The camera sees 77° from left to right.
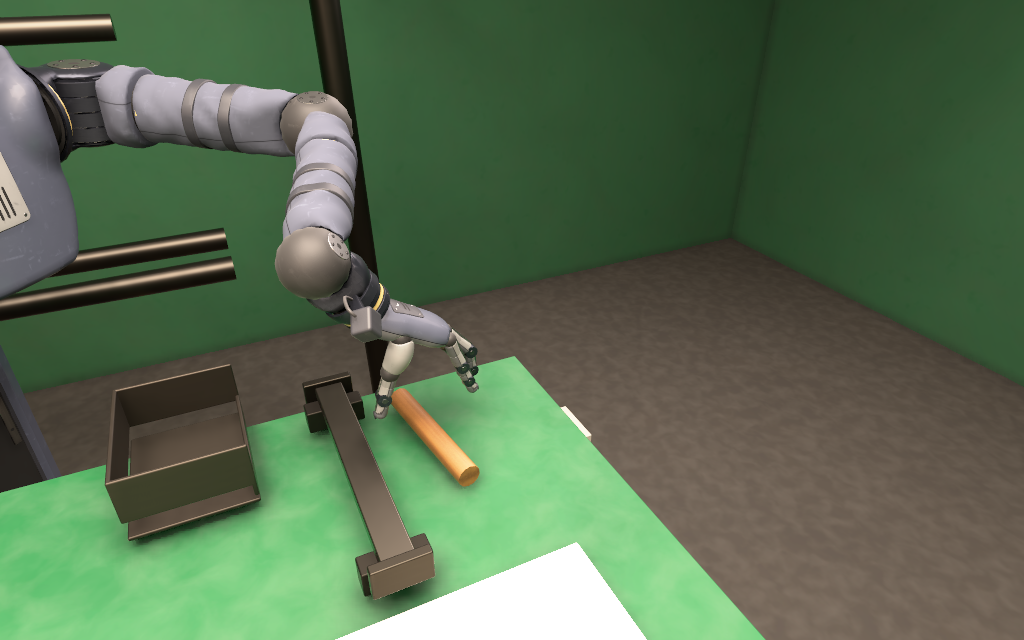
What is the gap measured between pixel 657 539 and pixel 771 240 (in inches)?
103.92

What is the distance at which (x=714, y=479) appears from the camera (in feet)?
5.88

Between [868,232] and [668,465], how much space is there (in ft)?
4.68

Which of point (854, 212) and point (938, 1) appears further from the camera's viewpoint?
point (854, 212)

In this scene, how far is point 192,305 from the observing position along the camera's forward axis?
223.2 centimetres

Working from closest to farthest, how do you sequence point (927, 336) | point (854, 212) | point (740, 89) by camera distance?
point (927, 336)
point (854, 212)
point (740, 89)

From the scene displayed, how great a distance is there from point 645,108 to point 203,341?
1940 mm

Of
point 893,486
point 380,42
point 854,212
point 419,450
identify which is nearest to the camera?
point 419,450

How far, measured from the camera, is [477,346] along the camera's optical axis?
2376mm

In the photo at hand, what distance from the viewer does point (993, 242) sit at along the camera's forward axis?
7.077 feet

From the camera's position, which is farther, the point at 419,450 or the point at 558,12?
the point at 558,12

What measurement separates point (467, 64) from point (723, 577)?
1797mm

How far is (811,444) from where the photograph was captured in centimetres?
191.7

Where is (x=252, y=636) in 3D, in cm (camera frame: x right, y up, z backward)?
(-23.4, -28.5, -58.4)

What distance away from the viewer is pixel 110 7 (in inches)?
69.55

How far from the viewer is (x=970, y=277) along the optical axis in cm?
224.8

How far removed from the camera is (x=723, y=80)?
279.0cm

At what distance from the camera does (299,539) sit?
67.9 cm

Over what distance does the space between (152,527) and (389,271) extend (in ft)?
6.16

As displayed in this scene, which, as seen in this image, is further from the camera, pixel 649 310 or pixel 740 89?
pixel 740 89

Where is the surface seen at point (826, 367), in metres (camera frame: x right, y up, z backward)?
(1.099, -0.166, -2.265)

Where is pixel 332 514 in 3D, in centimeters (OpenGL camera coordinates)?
(-19.6, -21.3, -70.8)

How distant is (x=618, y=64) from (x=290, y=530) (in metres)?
2.30
